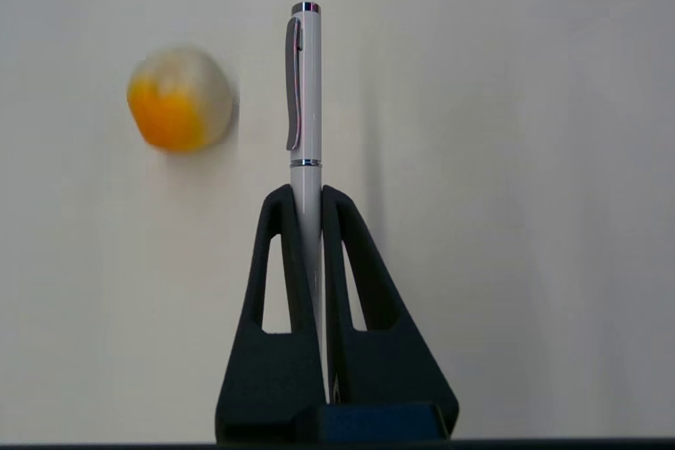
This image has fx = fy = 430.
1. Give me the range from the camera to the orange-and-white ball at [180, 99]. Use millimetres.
About 234 millimetres.
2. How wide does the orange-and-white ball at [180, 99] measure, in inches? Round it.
Best guess: 2 inches.
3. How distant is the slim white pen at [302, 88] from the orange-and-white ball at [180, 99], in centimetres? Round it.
I'd say 13 centimetres.
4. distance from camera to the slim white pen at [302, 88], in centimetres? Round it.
The camera is 12 centimetres from the slim white pen at [302, 88].
